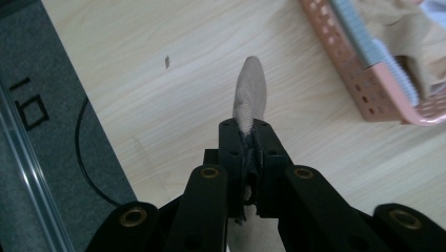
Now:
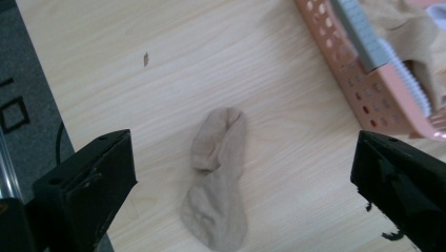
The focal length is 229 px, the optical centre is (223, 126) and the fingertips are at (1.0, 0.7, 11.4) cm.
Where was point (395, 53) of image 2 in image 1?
[388, 51]
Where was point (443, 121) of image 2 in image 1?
[432, 107]
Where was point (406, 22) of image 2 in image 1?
[401, 18]
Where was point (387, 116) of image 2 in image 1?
[382, 105]
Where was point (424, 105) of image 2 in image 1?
[412, 96]
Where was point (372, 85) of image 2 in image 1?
[369, 79]
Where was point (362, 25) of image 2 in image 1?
[358, 29]
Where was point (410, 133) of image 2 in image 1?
[402, 120]
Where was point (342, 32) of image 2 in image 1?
[342, 32]
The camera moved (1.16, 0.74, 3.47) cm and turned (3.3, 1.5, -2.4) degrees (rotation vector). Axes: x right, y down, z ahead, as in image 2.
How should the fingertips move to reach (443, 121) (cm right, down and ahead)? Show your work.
Match in image 1: (432, 107)
Lens distortion: small
With the camera's turn undone = (432, 107) rotated by (-3.3, -1.5, 2.4) degrees = (421, 129)
Disparity in x = 421 − 443 = -22 px
Pixels from centre = 421 − 223 = 198 px
Depth = (focal length × move right − pixels from centre × move ahead) / disparity = (229 × 1.16 − 198 × 3.47) / (-22) = (265.64 − 687.06) / (-22) = -421.42 / (-22) = 19.2 cm
Right of the camera ≈ 18.6 cm
Down from the camera ≈ -0.4 cm
Offset = (right, down, depth) − fingertips = (18.6, -0.4, 19.2) − (1.0, 0.7, 11.4) = (17.6, -1.1, 7.8) cm
Would closing now pinch that exact spot? no
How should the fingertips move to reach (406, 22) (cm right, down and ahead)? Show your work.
Match in image 1: (401, 18)
Lens distortion: small
With the camera's turn undone = (401, 18) rotated by (-3.3, -1.5, 2.4) degrees = (391, 43)
Disparity in y = 43 − 22 = 21 px
Pixels from centre = 43 − 126 = -83 px
Depth = (focal length × move down − pixels from centre × move ahead) / disparity = (229 × 0.74 − (-83) × 3.47) / 21 = (169.46 − (-288.01)) / 21 = 457.47 / 21 = 21.8 cm
Right of the camera ≈ 17.6 cm
Down from the camera ≈ -10.0 cm
Offset = (right, down, depth) − fingertips = (17.6, -10.0, 21.8) − (1.0, 0.7, 11.4) = (16.6, -10.7, 10.4) cm
Would closing now pinch that exact spot? no
